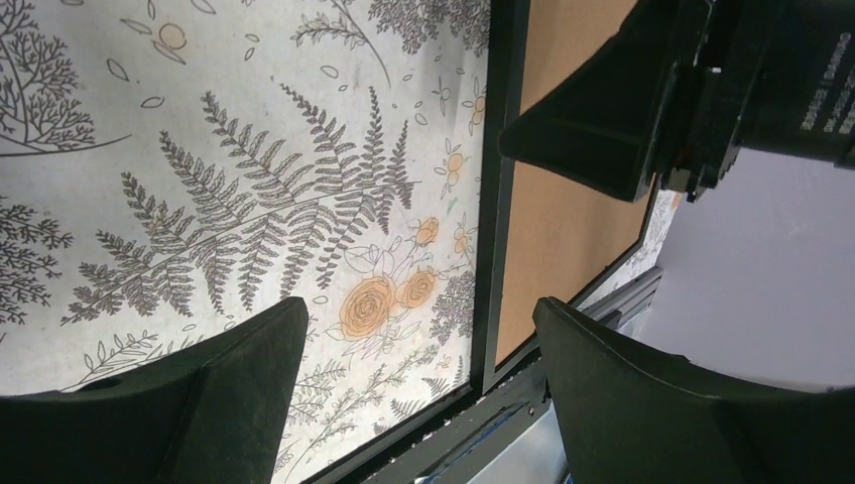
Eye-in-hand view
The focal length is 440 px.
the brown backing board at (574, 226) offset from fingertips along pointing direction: 0.192 m
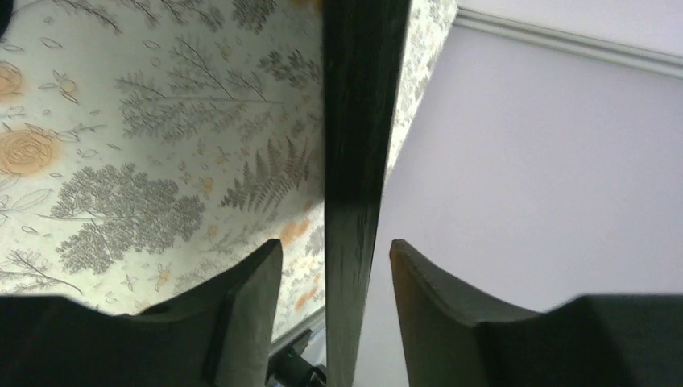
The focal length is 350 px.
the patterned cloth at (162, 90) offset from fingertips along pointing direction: 0.134 m
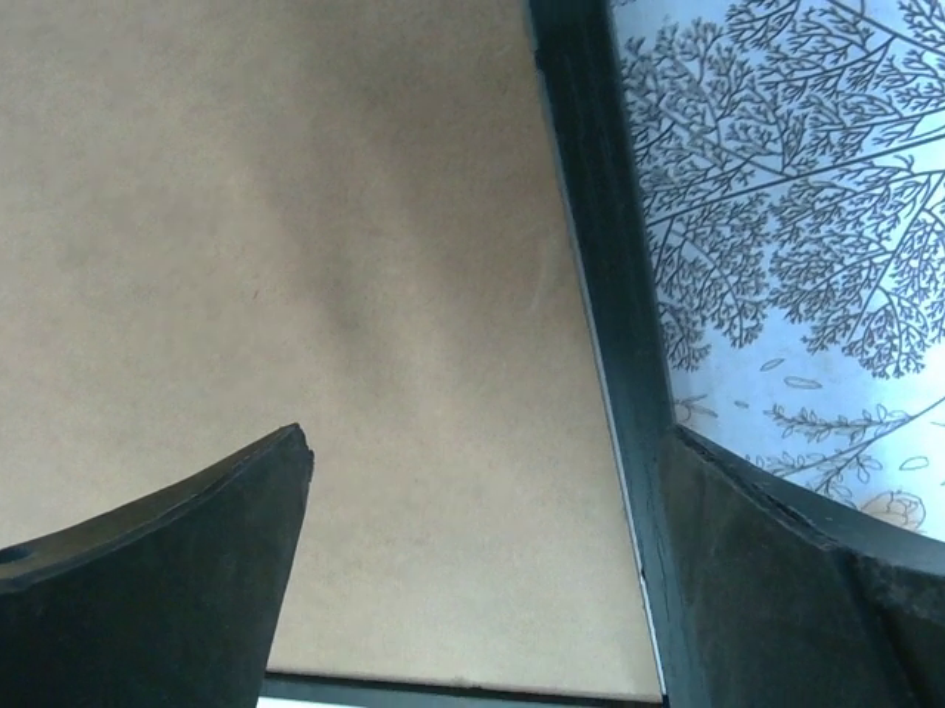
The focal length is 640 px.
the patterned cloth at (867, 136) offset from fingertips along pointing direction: 0.042 m
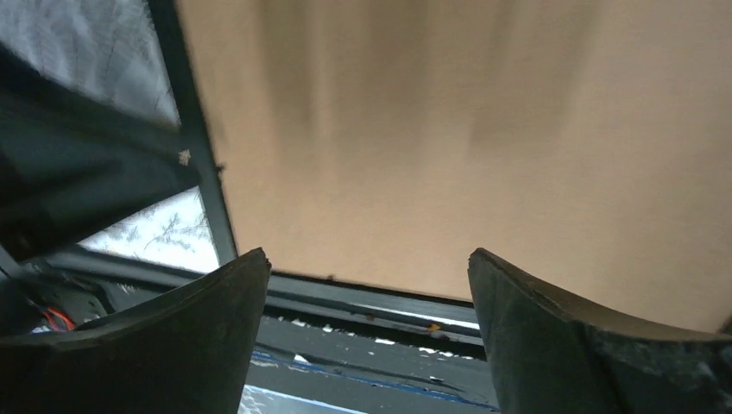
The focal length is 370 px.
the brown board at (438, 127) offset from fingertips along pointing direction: 0.076 m
